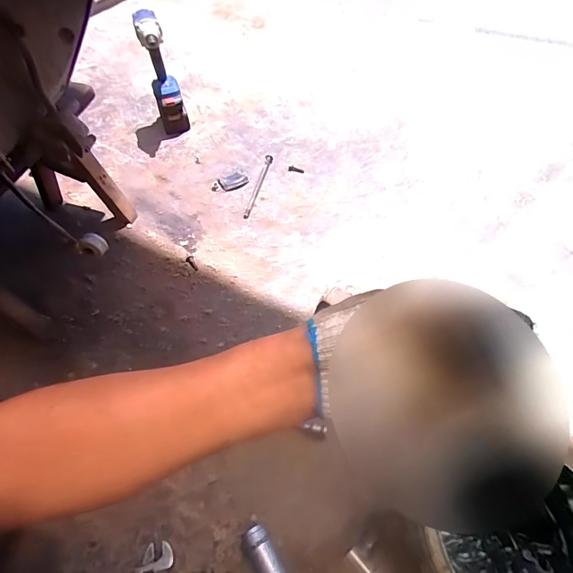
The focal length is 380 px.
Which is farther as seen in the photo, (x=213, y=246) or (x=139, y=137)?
(x=139, y=137)

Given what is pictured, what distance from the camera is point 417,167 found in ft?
3.491

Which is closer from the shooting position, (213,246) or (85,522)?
(85,522)

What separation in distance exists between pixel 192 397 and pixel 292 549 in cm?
43.5

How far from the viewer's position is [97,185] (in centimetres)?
85.0

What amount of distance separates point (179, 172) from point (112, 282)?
0.395 m

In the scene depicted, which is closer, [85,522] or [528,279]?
[85,522]

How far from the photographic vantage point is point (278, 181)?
102.5 cm

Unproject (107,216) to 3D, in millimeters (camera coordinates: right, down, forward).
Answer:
(-449, -174, 958)

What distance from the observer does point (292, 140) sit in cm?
111.3

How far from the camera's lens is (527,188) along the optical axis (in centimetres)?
100.8

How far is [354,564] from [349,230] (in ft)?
2.167

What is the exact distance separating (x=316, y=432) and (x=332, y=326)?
1.446 feet

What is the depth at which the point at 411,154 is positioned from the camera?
1.108 metres

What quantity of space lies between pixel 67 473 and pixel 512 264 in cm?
92.0

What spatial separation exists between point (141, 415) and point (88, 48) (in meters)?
1.644

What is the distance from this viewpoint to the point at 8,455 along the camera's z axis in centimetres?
26.1

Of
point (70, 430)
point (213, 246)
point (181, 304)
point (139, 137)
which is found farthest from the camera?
point (139, 137)

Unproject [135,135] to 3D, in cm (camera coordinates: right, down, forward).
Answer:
(-43.5, -43.6, 110.4)

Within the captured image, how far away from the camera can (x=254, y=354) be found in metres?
0.285

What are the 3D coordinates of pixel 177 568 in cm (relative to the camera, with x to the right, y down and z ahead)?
(-16.0, 41.2, 55.9)

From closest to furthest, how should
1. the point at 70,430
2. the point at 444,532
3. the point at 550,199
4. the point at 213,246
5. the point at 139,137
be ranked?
the point at 70,430 → the point at 444,532 → the point at 213,246 → the point at 550,199 → the point at 139,137

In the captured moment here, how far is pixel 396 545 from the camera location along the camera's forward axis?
56.2 cm
